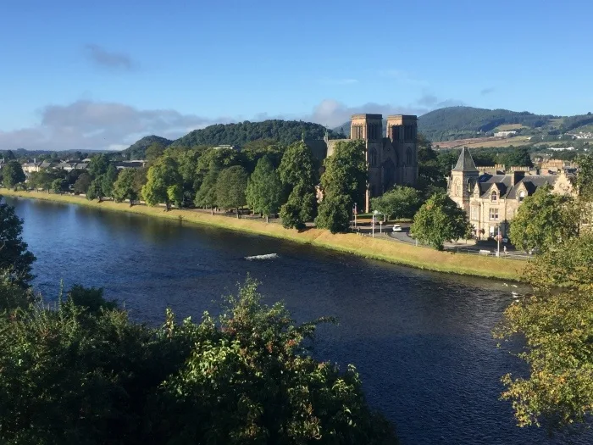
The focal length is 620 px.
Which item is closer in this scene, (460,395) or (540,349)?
(540,349)

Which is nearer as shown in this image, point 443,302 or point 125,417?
point 125,417

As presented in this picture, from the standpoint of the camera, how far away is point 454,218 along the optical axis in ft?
236

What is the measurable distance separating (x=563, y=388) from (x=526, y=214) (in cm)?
4556

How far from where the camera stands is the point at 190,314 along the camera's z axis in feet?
162

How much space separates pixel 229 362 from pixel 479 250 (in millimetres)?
55353

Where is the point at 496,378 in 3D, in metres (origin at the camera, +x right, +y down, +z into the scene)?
(11.97, 9.35, 37.00)

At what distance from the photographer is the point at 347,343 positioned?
43.2 metres

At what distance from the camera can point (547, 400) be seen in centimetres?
2278

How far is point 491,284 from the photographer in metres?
61.3

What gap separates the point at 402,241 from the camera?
260 feet

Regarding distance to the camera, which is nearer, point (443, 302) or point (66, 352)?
point (66, 352)

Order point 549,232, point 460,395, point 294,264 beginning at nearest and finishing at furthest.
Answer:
1. point 460,395
2. point 549,232
3. point 294,264

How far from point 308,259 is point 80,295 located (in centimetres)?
4326

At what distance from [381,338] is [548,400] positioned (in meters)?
21.9

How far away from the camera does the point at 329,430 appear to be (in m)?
19.3

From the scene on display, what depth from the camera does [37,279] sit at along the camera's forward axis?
6419 centimetres

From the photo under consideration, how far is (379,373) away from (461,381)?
4.83 metres

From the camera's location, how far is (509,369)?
3809 centimetres

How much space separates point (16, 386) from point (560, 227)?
46.0 m

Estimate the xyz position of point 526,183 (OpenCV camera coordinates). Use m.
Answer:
(29.33, -4.97, 78.62)

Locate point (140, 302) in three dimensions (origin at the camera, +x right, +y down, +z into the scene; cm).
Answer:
(-1383, 705, 5456)

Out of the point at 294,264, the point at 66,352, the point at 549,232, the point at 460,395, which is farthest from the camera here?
the point at 294,264
